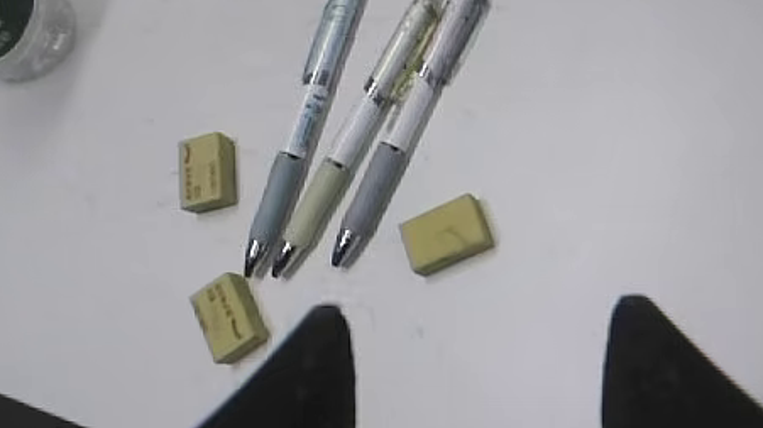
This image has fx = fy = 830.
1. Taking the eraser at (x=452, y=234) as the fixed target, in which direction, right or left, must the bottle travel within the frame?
right
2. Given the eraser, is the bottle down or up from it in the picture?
up
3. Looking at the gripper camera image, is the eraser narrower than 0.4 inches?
no
